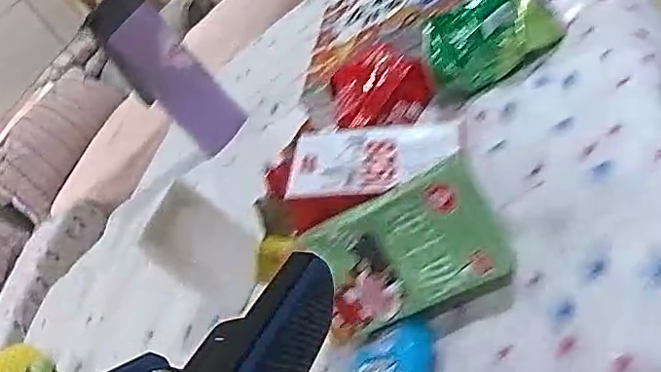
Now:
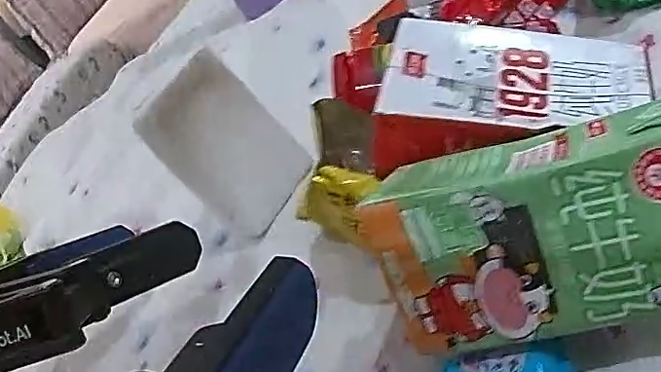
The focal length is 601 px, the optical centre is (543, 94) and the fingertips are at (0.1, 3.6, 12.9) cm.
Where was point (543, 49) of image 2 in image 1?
[394, 137]
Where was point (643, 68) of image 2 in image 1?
[459, 136]
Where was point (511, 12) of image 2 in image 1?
[389, 113]
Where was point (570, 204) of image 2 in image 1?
[395, 226]
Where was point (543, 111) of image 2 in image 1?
[392, 177]
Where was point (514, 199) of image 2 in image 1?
[362, 230]
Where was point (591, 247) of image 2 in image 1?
[416, 252]
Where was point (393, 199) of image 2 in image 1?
[301, 247]
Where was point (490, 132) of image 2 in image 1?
[357, 198]
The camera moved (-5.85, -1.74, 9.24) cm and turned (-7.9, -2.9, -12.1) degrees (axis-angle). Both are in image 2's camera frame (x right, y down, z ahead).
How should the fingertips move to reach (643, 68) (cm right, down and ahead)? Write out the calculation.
Same point in image 1: (459, 136)
Lens distortion: small
With the camera's turn undone = (459, 136) rotated by (7.9, 2.9, 12.1) degrees = (491, 38)
Disparity in x = 491 - 643 = -152 px
Pixels from centre = 491 - 543 = -52 px
Depth = (focal length · move right - pixels from centre · move ahead) / disparity = (601 · (-5.85) - (-52) · 9.24) / (-152) = (-3515.85 - (-480.48)) / (-152) = -3035.37 / (-152) = 20.0 cm
Right of the camera = (x - centre x) · depth / focal length = (643 - 543) · 20.0 / 601 = 3.3 cm
Down from the camera = (y - centre y) · depth / focal length = (68 - 94) · 20.0 / 601 = -0.9 cm
From the fingertips = (right, down, depth) - fingertips = (3.3, -0.9, 20.0) - (0.1, 3.6, 12.9) = (3.2, -4.5, 7.1) cm
Between the fingers? no
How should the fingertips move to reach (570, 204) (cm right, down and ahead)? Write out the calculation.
Same point in image 1: (395, 226)
Lens distortion: too large to triangulate
Depth by eye ≈ 13.9 cm
Right of the camera = (x - centre x) · depth / focal length = (570 - 543) · 13.9 / 601 = 0.6 cm
Down from the camera = (y - centre y) · depth / focal length = (204 - 94) · 13.9 / 601 = 2.5 cm
From the fingertips = (right, down, depth) - fingertips = (0.6, 2.5, 13.9) - (0.1, 3.6, 12.9) = (0.5, -1.1, 1.0) cm
Between the fingers? maybe
